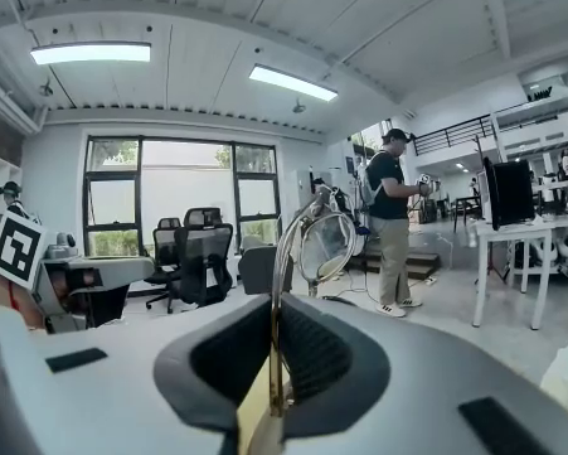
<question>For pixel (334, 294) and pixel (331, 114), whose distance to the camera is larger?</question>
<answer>pixel (331, 114)</answer>
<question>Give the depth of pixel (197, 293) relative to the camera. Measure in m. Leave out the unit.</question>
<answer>1.46</answer>
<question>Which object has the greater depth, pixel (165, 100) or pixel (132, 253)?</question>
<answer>pixel (132, 253)</answer>
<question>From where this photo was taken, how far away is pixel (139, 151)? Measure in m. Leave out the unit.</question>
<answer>2.48</answer>
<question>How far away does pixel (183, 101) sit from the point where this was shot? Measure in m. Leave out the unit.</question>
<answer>2.24</answer>
